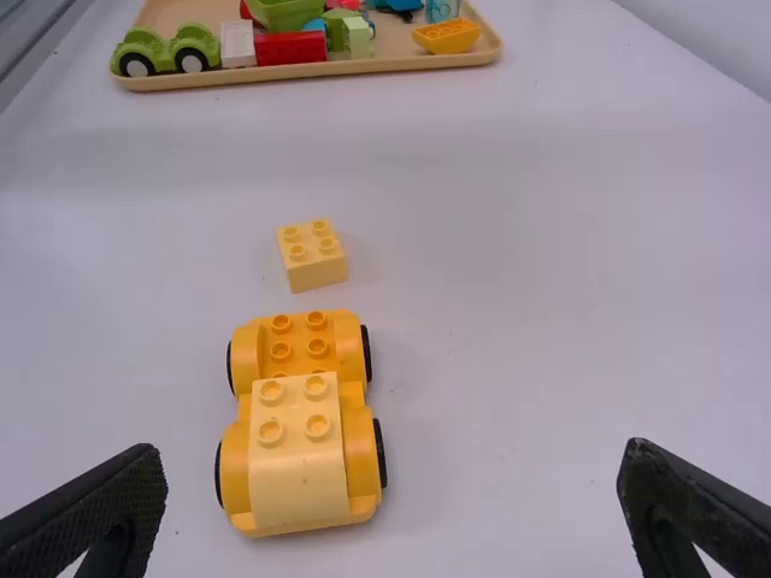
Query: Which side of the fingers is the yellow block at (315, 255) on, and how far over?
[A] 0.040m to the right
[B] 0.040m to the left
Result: B
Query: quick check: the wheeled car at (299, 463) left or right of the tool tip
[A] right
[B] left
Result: B
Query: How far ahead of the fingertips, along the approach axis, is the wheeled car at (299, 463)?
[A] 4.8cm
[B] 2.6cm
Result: A
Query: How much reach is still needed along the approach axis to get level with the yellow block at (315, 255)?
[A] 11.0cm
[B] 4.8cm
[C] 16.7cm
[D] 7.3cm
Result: C
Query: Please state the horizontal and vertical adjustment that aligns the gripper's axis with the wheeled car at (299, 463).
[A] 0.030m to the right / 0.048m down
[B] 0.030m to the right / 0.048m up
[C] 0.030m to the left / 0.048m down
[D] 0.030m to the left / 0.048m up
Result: C
